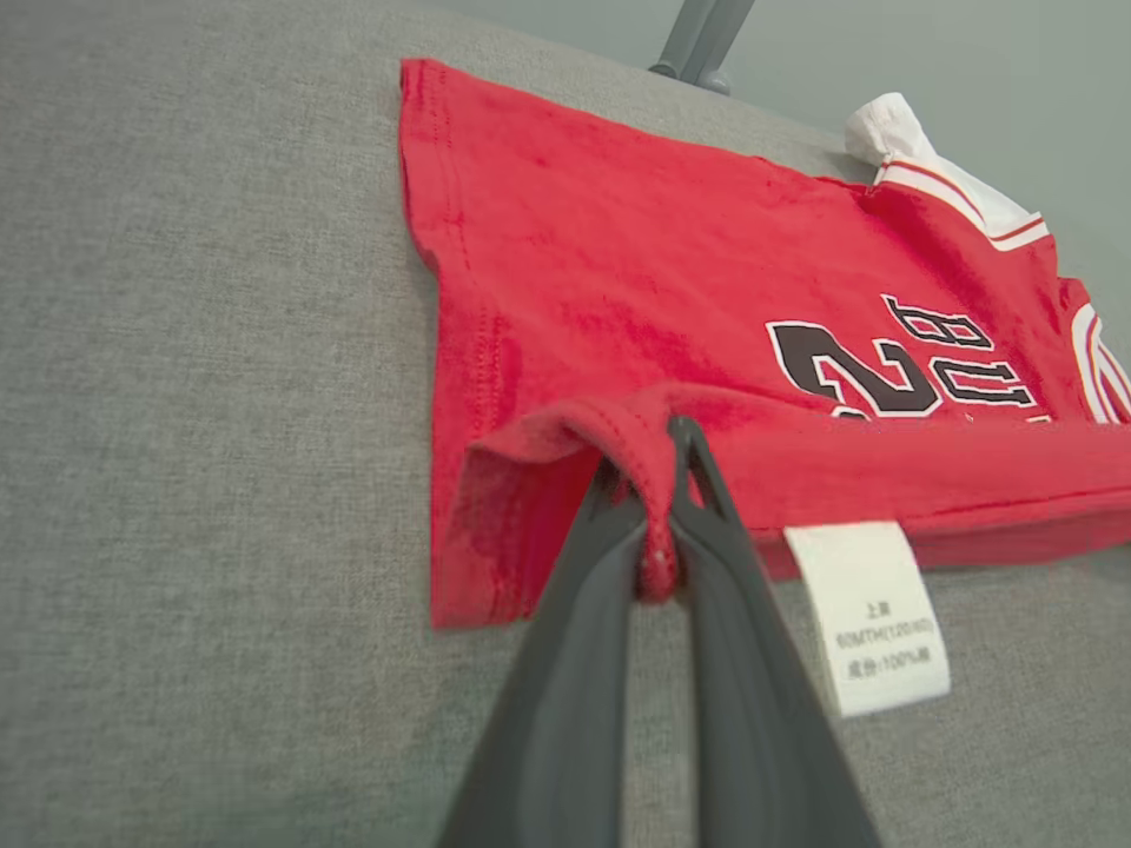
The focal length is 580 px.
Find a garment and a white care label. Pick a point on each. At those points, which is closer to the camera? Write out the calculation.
Garment: pixel (835, 316), depth ≈ 27.2 cm
White care label: pixel (877, 622), depth ≈ 10.2 cm
Compare the depths: 10.2 < 27.2
Closer: white care label
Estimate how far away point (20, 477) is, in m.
0.128
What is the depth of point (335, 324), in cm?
17.5
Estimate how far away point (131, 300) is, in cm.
15.6
